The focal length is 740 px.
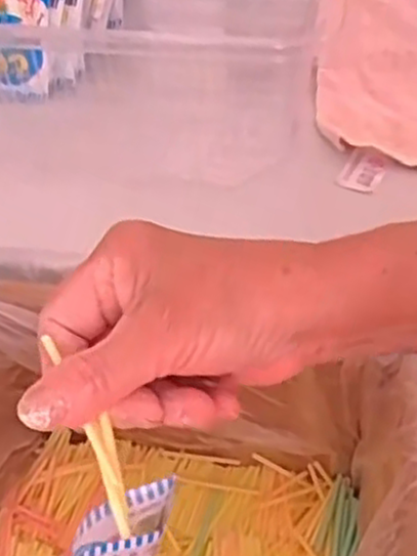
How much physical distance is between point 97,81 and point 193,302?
40.2cm

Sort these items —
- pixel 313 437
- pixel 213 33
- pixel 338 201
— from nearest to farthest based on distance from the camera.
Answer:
pixel 313 437
pixel 338 201
pixel 213 33

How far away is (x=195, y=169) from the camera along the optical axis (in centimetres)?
54.7

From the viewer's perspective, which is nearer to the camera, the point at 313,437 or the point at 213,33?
the point at 313,437

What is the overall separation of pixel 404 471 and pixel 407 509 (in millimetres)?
18

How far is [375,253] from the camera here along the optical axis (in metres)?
0.278

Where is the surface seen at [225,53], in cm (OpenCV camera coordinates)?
(1.5, -19.8, 66.7)

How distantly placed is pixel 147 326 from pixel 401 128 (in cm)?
37.2

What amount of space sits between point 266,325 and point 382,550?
0.158 m

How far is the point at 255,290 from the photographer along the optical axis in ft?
0.876

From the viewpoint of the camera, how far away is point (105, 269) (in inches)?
11.08

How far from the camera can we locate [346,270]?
0.273 m

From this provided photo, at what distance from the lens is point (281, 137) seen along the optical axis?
0.554 metres

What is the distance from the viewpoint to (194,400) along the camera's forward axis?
276mm

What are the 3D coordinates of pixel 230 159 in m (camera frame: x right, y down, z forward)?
(0.016, -0.087, 0.552)

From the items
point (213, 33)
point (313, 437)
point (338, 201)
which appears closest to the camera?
point (313, 437)

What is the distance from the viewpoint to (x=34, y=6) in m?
0.608

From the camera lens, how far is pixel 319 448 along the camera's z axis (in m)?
0.487

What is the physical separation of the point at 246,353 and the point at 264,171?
0.286 m

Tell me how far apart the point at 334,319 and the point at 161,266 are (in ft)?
0.222

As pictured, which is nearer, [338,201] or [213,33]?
[338,201]

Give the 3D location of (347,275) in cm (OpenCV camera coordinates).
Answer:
(5.1, 0.0, 27.3)
